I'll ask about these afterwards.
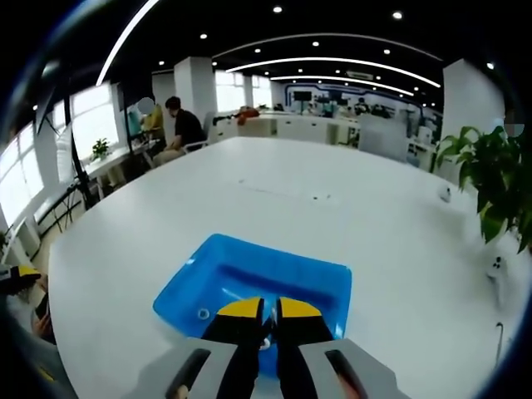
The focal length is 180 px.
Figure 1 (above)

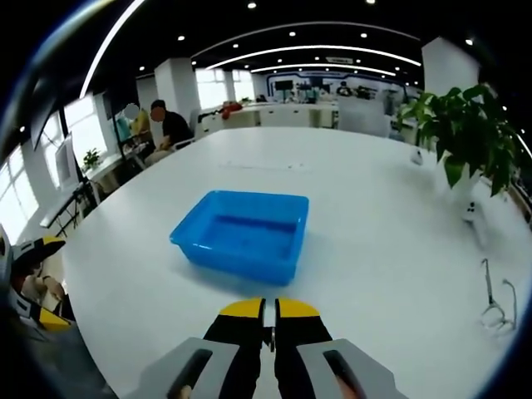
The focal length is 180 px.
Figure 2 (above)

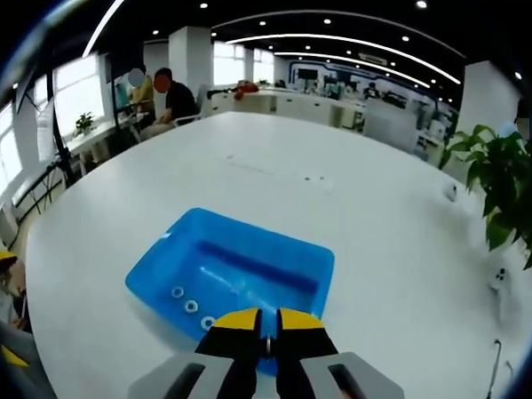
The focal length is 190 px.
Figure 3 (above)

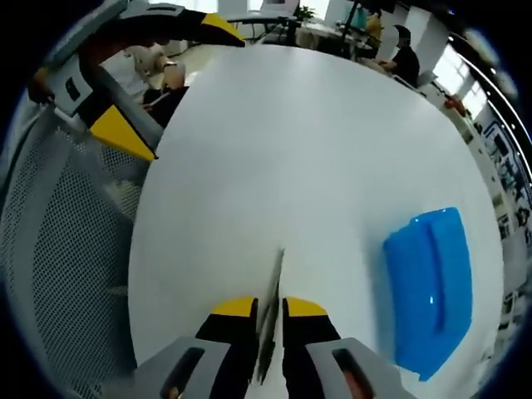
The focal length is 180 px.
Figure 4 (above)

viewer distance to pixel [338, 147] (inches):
7.6
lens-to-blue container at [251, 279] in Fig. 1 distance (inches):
8.3
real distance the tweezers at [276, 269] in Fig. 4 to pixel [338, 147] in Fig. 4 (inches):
6.3
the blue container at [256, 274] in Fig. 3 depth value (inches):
7.7
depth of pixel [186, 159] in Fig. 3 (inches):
17.9
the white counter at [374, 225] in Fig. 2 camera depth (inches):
10.1
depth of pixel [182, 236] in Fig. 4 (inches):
5.5
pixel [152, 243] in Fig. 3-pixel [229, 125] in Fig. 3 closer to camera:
pixel [152, 243] in Fig. 3
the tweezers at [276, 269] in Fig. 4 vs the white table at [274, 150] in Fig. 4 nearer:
tweezers
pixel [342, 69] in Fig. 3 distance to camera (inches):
157.5
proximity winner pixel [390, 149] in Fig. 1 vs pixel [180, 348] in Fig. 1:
pixel [180, 348] in Fig. 1
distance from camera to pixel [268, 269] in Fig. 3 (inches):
7.8
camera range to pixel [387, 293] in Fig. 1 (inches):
6.9
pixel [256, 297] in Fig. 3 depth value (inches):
6.9
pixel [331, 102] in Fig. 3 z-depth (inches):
83.0
